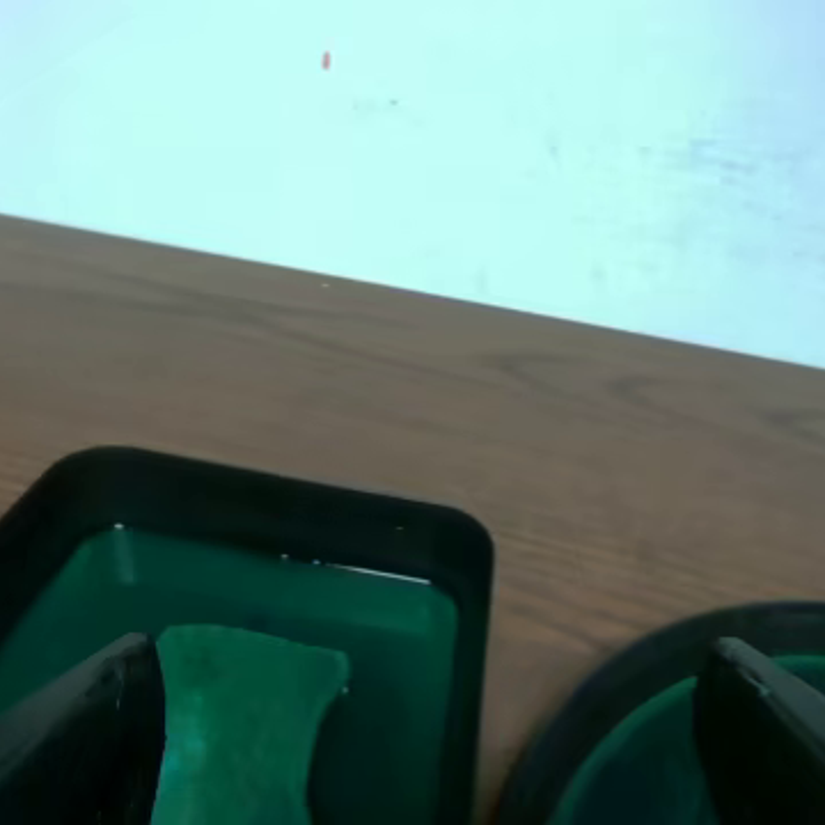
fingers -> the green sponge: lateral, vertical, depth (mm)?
Left: 57 mm, down: 114 mm, forward: 107 mm
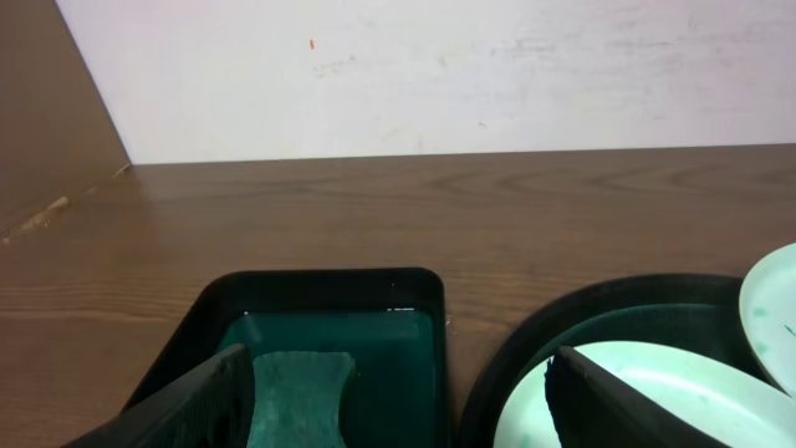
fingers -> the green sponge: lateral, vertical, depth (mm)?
Left: 60 mm, down: 124 mm, forward: 112 mm
